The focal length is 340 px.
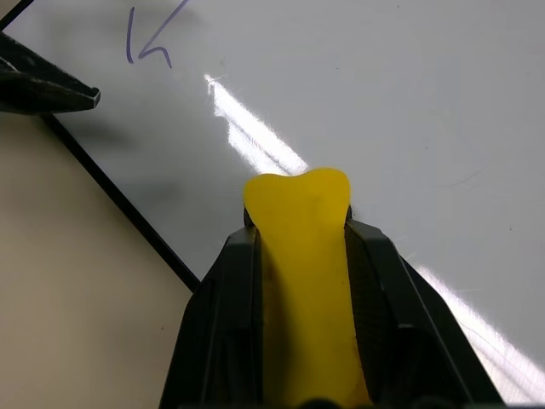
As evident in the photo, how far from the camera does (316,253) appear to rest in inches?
3.67

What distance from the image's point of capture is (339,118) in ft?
0.409

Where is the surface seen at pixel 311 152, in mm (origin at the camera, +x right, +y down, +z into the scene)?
(16, -19, 124)

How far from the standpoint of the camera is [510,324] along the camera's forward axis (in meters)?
0.098

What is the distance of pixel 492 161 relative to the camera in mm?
112

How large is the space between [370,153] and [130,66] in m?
0.103

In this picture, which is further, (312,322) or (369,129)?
(369,129)

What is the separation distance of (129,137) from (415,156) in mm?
107

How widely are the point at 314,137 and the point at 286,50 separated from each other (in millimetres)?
39

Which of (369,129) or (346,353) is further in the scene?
(369,129)

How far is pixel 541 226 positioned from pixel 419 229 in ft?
0.119

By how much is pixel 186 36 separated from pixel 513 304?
15.2 cm

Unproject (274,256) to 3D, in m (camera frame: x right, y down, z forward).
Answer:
(0.002, 0.015, 0.094)

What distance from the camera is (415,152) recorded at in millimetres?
117

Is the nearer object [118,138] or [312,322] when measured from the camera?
[312,322]

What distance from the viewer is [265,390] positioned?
0.275 feet

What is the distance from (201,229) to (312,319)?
51 mm

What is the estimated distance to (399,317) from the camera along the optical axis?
62mm

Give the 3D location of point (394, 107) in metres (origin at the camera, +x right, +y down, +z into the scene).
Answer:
(0.046, -0.035, 0.122)

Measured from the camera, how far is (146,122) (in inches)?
5.20

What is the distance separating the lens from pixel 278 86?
0.131 metres
